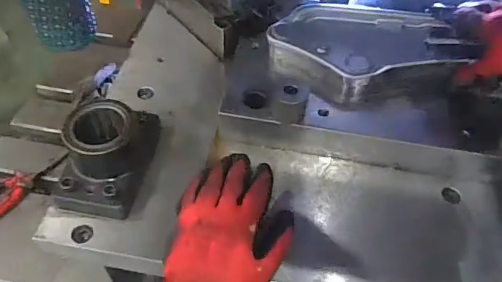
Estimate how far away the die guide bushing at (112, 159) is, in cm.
47.2
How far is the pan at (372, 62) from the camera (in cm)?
55.1
